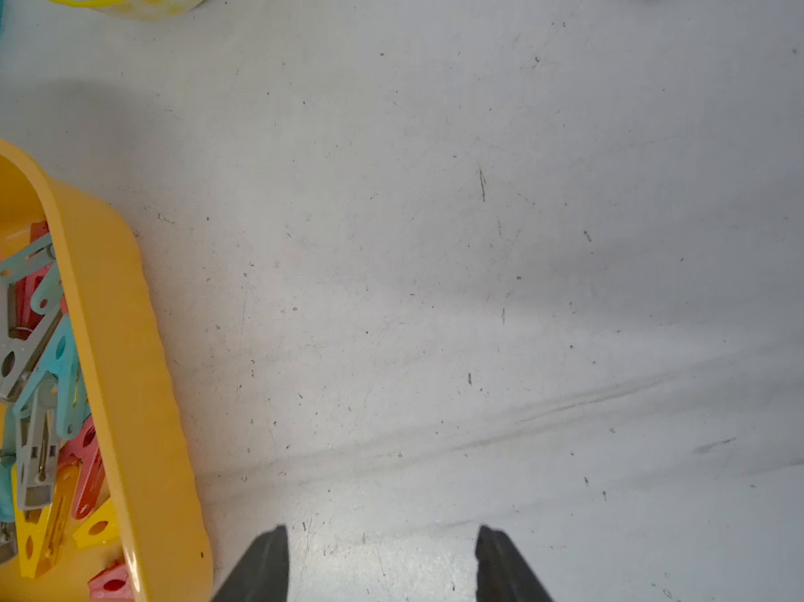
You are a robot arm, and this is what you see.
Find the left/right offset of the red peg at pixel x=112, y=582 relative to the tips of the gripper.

left 0.140m

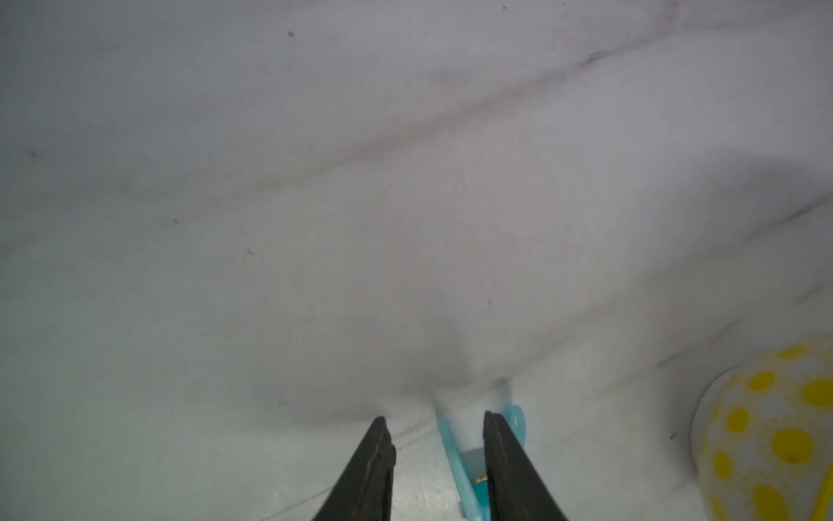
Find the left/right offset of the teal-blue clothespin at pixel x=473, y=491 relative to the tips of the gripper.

right 0.017m

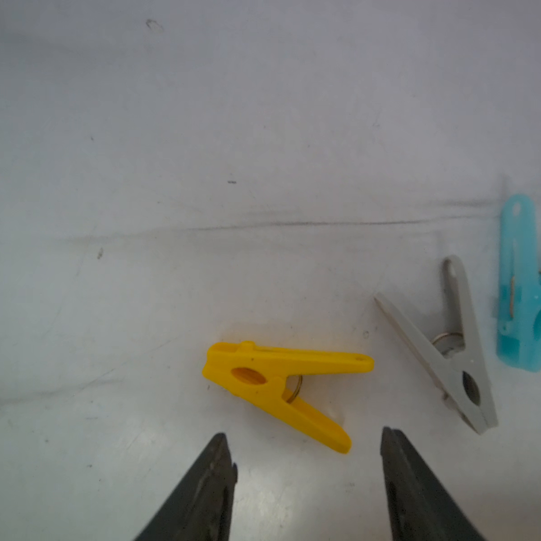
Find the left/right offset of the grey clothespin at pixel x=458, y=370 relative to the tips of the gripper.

right 0.056m

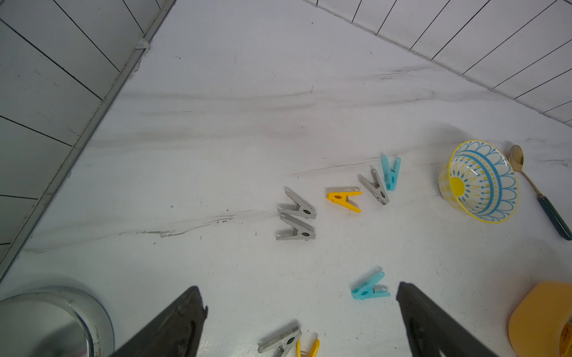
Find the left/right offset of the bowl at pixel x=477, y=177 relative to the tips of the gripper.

right 0.315m

